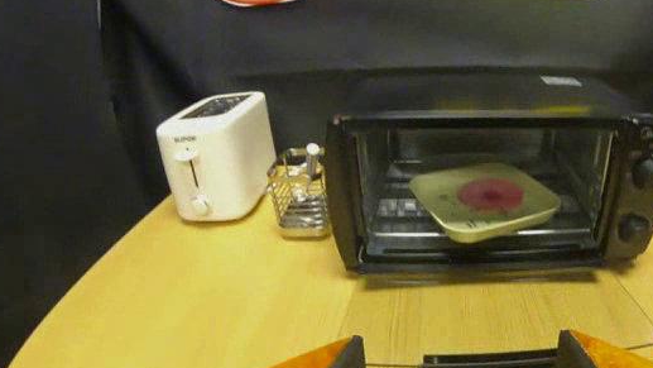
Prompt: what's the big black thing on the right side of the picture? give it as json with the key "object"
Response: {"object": "electric oven"}

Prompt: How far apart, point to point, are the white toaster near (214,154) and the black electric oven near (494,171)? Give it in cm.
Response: approx. 35.3 cm

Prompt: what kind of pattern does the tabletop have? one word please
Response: woodgrain

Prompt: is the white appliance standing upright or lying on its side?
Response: standing upright

